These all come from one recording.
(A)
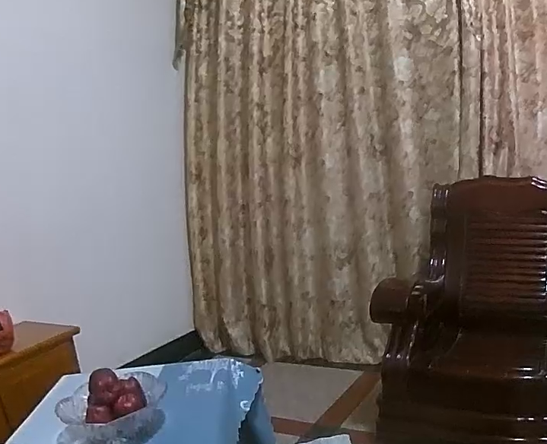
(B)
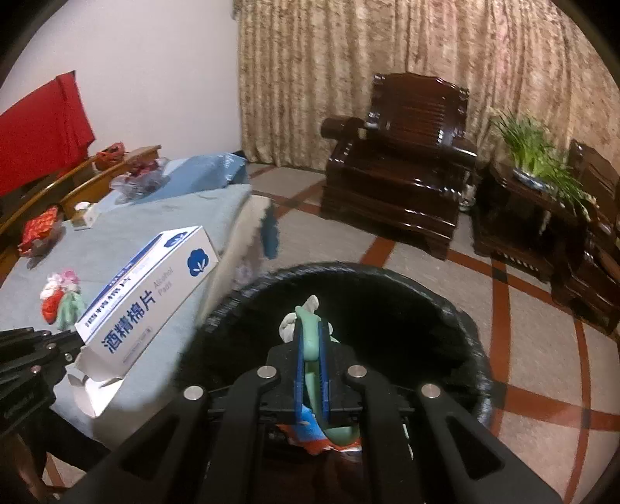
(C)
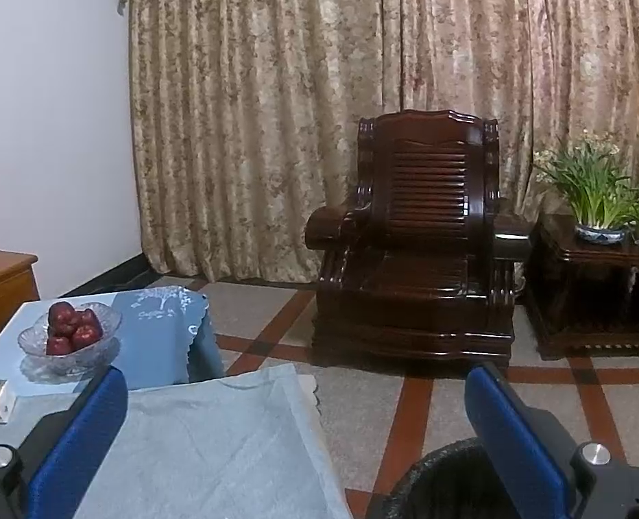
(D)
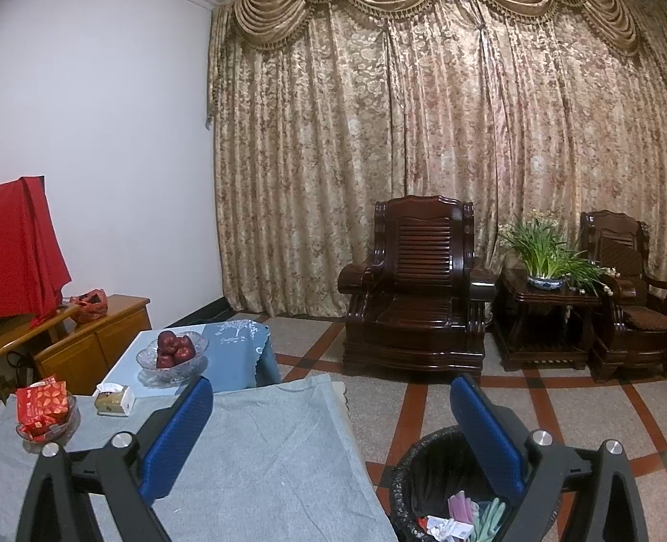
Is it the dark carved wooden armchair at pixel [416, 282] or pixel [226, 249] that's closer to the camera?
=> The dark carved wooden armchair at pixel [416, 282].
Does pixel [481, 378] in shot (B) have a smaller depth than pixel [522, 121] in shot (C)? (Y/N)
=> Y.
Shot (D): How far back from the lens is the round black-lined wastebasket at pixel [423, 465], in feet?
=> 1.6 ft.
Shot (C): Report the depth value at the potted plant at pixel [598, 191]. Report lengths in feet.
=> 4.8 ft.
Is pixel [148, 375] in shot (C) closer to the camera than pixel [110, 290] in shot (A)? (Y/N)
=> Y.
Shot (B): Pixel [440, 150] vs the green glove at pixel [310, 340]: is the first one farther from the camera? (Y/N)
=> Y.
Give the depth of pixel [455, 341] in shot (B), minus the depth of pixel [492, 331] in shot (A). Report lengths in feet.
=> -5.1 ft.
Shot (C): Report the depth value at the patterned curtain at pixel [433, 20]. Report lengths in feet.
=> 6.1 ft.
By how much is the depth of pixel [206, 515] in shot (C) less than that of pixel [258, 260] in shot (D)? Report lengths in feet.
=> 7.1 ft.
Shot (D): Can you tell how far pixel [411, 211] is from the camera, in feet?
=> 6.6 ft.
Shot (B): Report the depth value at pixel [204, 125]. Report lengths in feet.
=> 6.4 ft.
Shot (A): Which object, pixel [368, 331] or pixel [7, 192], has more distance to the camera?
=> Pixel [368, 331].
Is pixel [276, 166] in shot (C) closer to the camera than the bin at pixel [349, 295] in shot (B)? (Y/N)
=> N.
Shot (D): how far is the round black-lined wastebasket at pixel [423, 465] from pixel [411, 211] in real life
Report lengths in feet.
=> 5.8 ft.
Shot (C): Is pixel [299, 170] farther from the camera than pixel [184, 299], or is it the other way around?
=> Pixel [299, 170].
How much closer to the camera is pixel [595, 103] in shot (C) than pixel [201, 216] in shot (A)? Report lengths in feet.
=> 4.1 ft.
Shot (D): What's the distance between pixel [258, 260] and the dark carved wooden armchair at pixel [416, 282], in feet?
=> 4.8 ft.
